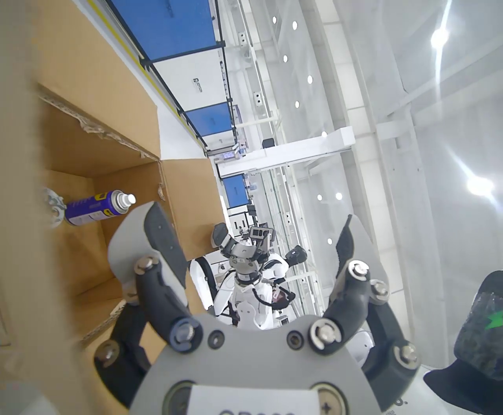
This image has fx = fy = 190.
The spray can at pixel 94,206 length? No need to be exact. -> Estimated 12 cm.
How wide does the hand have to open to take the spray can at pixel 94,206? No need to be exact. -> I'd put it at 4 cm.
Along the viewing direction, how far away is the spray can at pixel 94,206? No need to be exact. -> About 30 cm from the camera.
